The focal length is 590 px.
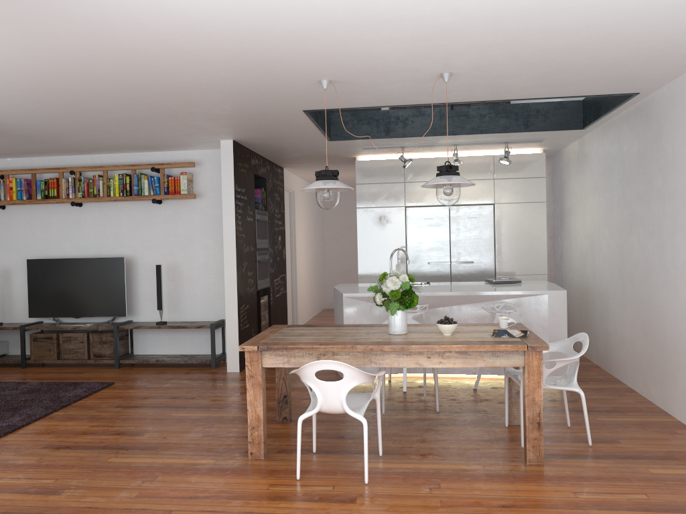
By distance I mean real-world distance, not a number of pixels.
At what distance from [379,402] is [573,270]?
4.38m

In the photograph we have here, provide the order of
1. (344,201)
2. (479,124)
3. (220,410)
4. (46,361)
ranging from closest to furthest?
1. (220,410)
2. (479,124)
3. (46,361)
4. (344,201)

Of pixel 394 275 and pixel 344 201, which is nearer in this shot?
pixel 394 275

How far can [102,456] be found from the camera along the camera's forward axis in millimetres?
3924

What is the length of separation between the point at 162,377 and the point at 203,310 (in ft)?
3.32

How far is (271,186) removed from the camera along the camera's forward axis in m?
8.04

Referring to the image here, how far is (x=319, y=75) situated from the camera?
13.2 feet

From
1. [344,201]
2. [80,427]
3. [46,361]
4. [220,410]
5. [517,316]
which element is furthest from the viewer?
[344,201]

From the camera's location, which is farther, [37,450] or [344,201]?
[344,201]

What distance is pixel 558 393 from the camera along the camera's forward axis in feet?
17.1

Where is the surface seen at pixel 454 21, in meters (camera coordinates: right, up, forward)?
(0.58, 1.22, 3.09)

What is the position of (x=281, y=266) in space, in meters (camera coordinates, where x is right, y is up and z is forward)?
(-0.88, -0.14, 8.54)

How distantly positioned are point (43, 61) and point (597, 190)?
5205mm

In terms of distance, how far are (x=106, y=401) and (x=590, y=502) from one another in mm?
4074

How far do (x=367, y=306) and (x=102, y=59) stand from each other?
3.31 m

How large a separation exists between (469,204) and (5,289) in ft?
19.3

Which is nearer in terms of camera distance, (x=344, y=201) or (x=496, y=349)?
(x=496, y=349)

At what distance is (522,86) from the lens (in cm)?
442

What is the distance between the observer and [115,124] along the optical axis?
545 centimetres

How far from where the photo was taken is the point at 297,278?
9676 millimetres

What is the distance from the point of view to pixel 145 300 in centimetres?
711

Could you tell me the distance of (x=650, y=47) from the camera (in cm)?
360

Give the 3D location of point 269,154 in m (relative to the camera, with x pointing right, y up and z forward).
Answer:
(-0.93, 1.29, 7.49)
